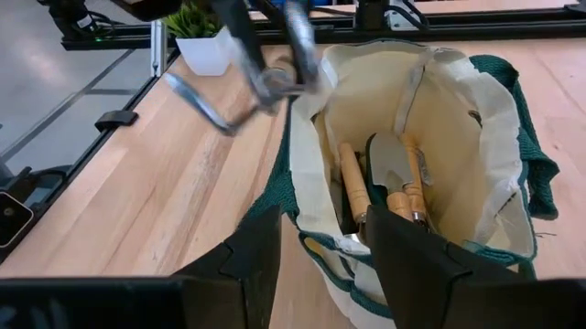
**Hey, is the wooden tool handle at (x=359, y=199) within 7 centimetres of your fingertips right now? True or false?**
False.

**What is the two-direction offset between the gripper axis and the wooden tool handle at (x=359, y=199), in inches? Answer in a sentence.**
The in-plane displacement from the gripper axis to the wooden tool handle at (x=359, y=199) amounts to 1.7 inches to the right and 2.2 inches down.

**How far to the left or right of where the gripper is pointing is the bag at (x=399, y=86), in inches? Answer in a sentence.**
Measured left/right from the fingertips, the bag at (x=399, y=86) sits 3.1 inches to the right.

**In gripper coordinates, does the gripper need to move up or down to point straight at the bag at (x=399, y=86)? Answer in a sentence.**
For pointing at the bag at (x=399, y=86), the required vertical shift in the gripper's frame is up.

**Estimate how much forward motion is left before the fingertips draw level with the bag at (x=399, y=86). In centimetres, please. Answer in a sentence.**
In the gripper's forward direction, the gap from the tips to the bag at (x=399, y=86) measures 16.6 centimetres.

